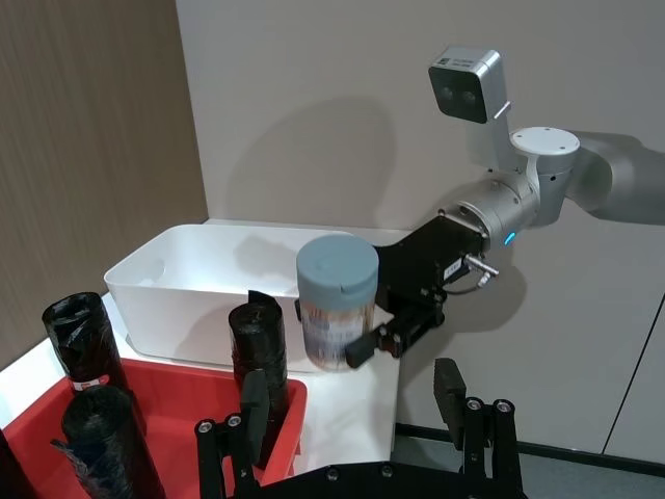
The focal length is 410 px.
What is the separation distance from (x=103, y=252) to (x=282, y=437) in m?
0.51

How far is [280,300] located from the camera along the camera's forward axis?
0.46m

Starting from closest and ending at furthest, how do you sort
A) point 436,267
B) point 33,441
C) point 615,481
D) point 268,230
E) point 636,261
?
point 436,267 < point 33,441 < point 268,230 < point 636,261 < point 615,481

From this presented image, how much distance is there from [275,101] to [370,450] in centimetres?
70.8

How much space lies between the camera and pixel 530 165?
1.146 feet

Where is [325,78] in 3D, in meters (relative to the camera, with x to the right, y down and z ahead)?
(-0.019, -0.338, 0.833)

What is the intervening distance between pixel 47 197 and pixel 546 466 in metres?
1.34

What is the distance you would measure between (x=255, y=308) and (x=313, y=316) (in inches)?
4.20

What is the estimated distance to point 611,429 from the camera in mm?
1069

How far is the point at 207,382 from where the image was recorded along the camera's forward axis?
407 millimetres

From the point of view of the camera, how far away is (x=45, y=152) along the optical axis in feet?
1.84

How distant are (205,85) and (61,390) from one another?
69.6 centimetres

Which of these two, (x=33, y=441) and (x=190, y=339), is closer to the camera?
(x=33, y=441)

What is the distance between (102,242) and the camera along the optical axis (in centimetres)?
68.0

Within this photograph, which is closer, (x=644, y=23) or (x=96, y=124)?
(x=96, y=124)

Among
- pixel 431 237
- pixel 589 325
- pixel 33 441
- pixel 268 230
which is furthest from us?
pixel 589 325

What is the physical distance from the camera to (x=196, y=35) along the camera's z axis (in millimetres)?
846

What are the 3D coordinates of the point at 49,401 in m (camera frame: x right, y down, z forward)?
(-0.265, 0.146, 0.375)

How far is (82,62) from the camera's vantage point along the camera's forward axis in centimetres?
61.3

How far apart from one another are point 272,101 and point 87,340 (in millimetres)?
659

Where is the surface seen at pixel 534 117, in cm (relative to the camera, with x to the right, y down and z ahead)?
(39.0, -24.7, 79.5)

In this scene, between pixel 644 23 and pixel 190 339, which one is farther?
pixel 644 23

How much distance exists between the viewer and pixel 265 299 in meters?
0.35
